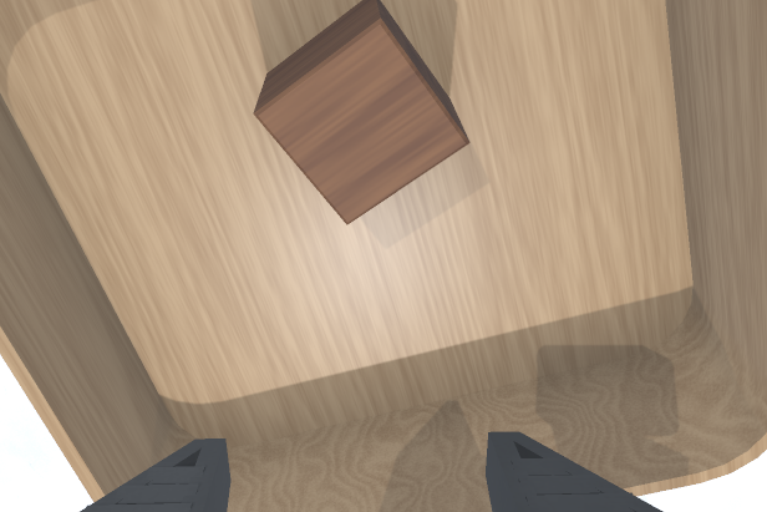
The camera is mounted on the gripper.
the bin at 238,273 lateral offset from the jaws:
5 centimetres left
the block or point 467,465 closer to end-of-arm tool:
the block
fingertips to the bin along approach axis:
21 centimetres
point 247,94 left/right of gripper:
left
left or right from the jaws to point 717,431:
right
